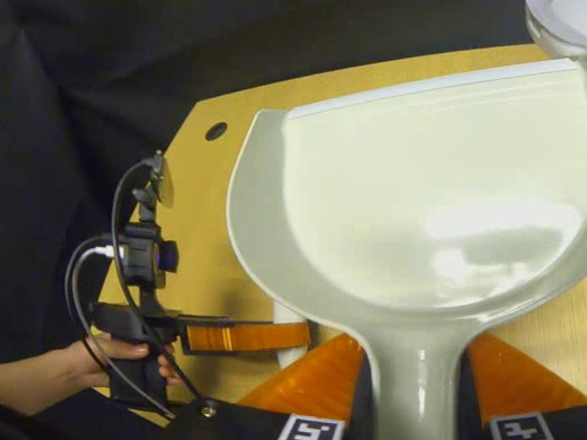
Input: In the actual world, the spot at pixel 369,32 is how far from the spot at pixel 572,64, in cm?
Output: Around 51.8 cm
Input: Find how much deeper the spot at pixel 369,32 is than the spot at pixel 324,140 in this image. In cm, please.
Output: Around 36.3 cm
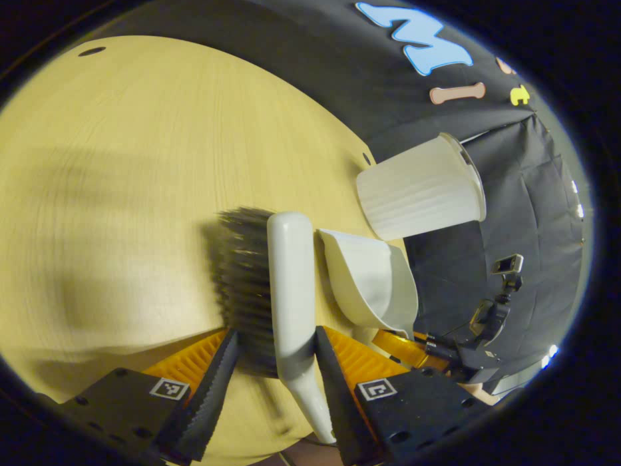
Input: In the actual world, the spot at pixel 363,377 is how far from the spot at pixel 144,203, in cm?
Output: Around 17.8 cm
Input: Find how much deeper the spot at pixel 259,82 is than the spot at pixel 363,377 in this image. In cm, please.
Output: Around 25.5 cm
